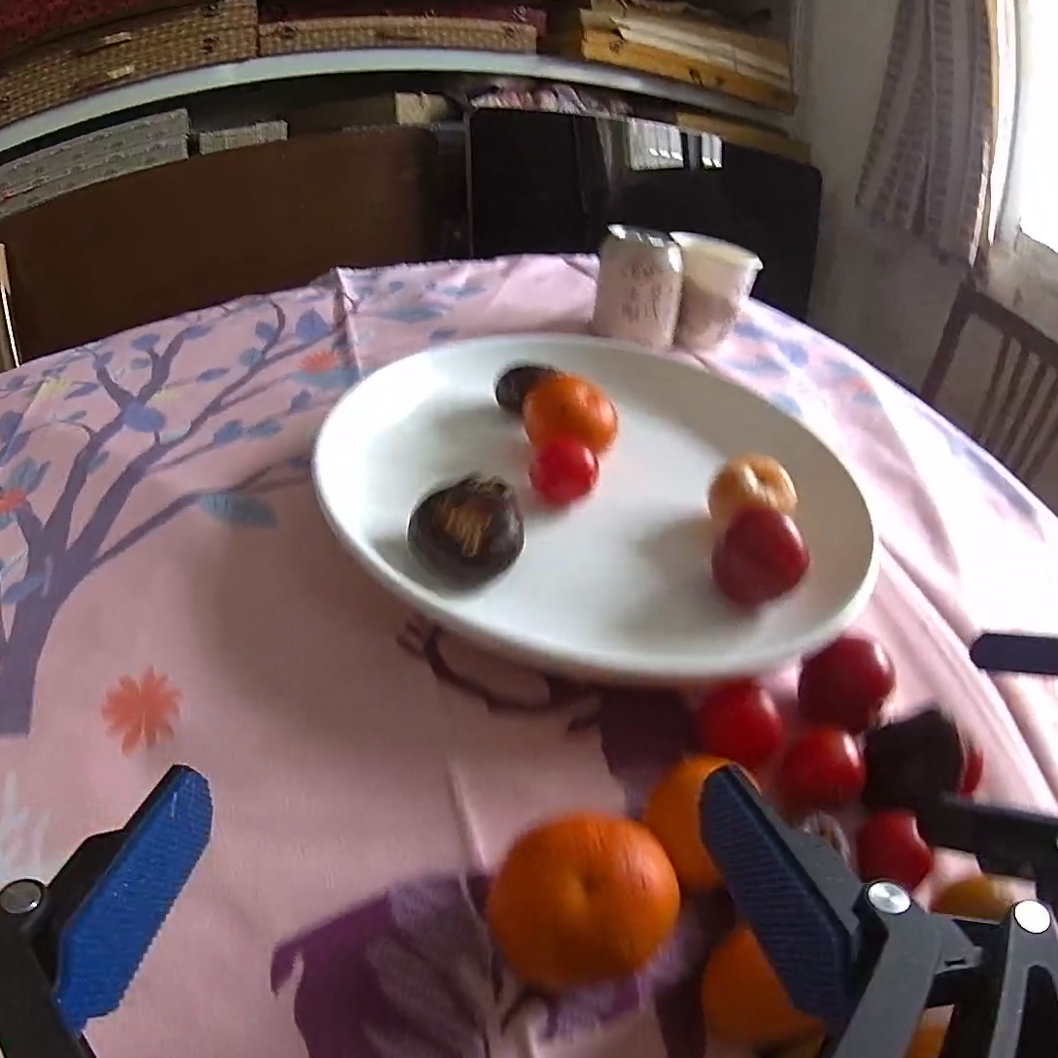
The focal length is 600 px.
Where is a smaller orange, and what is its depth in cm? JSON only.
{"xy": [744, 999], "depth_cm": 11.0}
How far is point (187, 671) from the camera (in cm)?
20.4
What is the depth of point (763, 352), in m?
0.414
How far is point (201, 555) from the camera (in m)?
0.245
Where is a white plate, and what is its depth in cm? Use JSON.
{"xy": [609, 591], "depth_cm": 22.6}
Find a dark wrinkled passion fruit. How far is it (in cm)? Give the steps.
Position in the image: (463, 529)
Endpoints: (416, 554), (518, 511)
Size in the image = sqrt((518 - 416)^2 + (554 - 511)^2) = 111 px
Actual size: about 4.2 cm
Distance = focal length * actual size / size in the image = 600 * 4.2 / 111 = 22.7 cm
